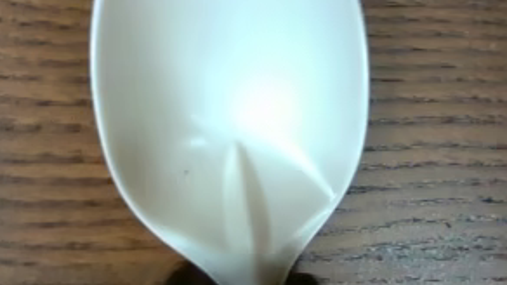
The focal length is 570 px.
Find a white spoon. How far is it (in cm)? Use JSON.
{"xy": [233, 73], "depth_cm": 8.0}
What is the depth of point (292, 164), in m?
0.084
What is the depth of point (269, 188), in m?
0.085
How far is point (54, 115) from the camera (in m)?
0.085
